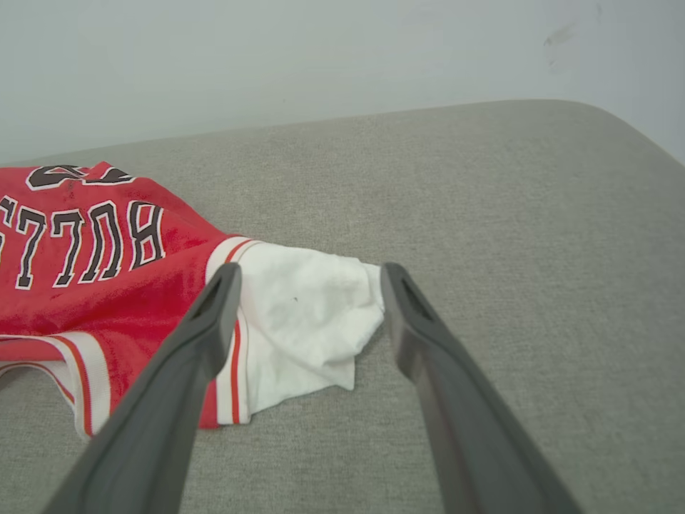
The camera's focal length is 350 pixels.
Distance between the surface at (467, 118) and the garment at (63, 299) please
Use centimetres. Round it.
About 43cm
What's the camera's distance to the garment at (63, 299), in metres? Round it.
About 0.21m
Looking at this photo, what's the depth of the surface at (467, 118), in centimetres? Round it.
About 41cm
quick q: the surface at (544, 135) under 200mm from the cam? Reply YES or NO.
NO
